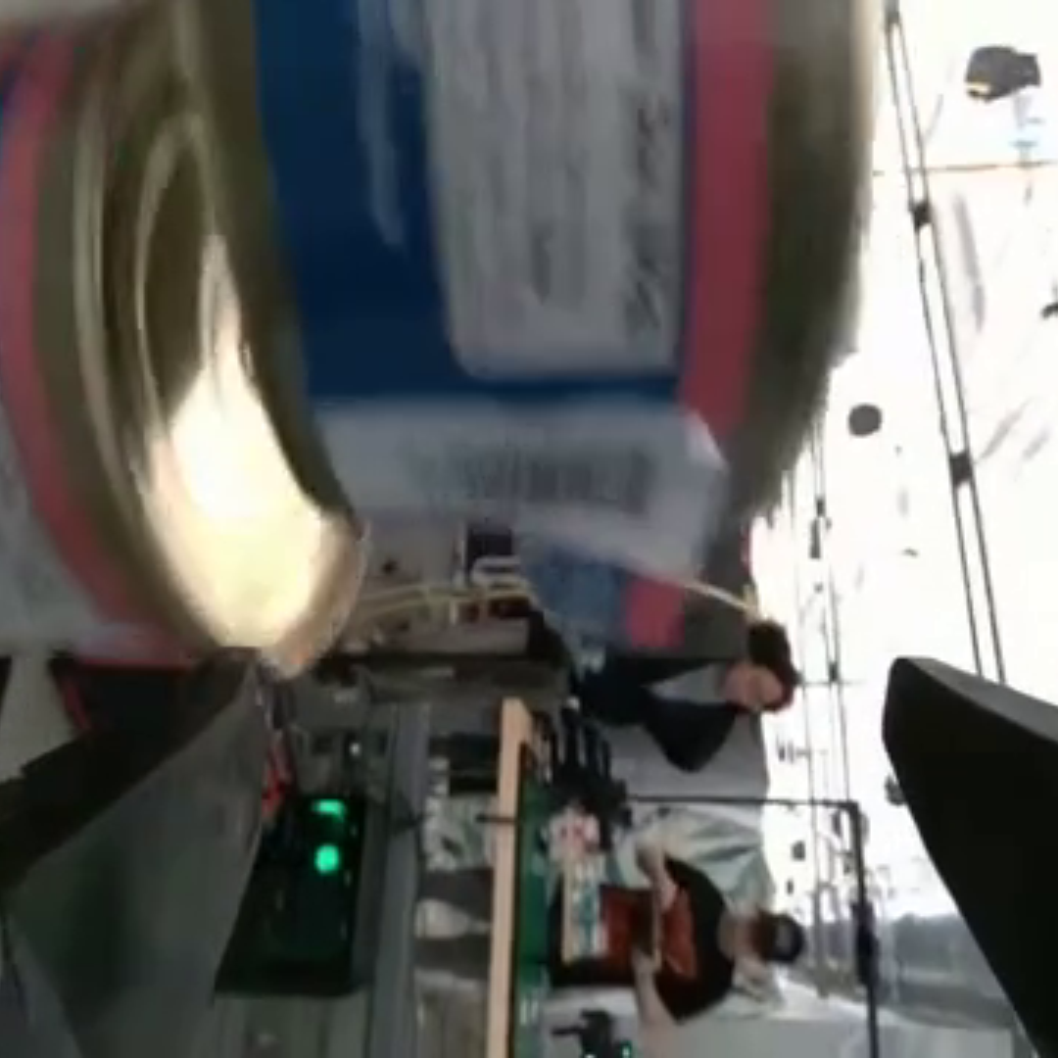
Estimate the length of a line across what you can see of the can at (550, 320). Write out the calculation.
Actual size ≈ 4.2 cm
Opposite edges: (260, 320), (847, 320)
Size in pixels = 847 - 260 = 587 px
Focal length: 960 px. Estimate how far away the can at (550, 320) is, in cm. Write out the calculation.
Depth = focal length * actual size / size in pixels = 960 * 4.2 / 587 = 6.9 cm
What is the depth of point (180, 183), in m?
0.096
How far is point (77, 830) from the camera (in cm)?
6.5
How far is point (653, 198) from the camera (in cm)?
6.2
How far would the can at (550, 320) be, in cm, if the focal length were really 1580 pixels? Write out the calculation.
Depth = focal length * actual size / size in pixels = 1580 * 4.2 / 587 = 11.3 cm
